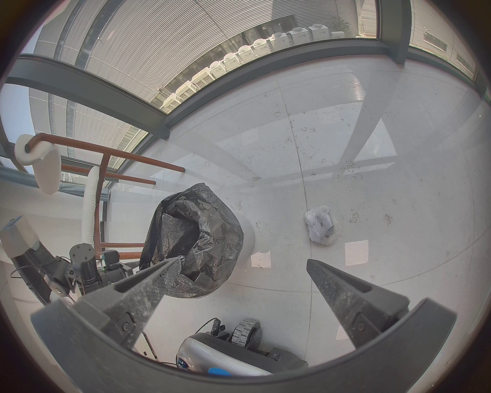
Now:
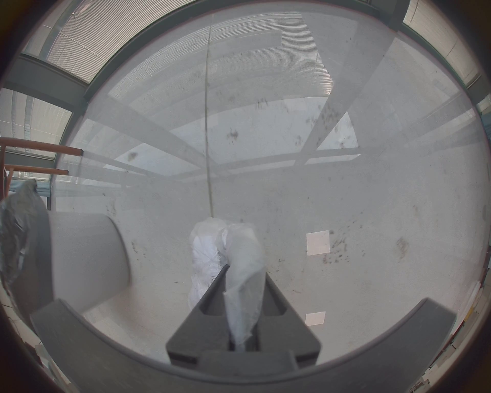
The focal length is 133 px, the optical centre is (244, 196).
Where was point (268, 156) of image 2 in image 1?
[328, 184]
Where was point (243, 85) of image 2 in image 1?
[315, 150]
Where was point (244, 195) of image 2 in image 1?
[319, 199]
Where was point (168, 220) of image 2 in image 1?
[284, 210]
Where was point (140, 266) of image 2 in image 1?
[259, 237]
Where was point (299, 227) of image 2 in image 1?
[340, 210]
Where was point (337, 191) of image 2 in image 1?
[354, 196]
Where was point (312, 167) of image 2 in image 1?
[344, 188]
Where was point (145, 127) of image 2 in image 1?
[262, 164]
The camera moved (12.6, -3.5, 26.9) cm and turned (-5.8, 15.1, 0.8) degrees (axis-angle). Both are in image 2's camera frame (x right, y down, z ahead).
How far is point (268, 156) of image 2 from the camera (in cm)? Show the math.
Match in image 1: (328, 184)
Lens distortion: too large to triangulate
Depth by eye ≈ 15.1 cm
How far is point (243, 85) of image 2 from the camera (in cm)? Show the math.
Match in image 1: (315, 150)
Lens distortion: too large to triangulate
Depth by eye ≈ 16.1 cm
